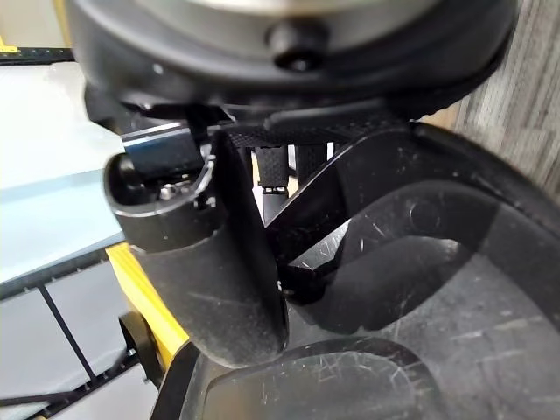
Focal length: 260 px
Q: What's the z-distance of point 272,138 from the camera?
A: 8.6 centimetres.
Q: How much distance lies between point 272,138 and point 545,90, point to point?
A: 61.4 centimetres.
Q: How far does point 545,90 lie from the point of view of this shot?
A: 44.3 centimetres.
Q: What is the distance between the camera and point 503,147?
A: 51.1 centimetres.
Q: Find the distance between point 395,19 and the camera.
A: 4.3 centimetres.
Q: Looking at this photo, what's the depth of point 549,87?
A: 43.8 centimetres.
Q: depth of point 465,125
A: 53.9 centimetres.
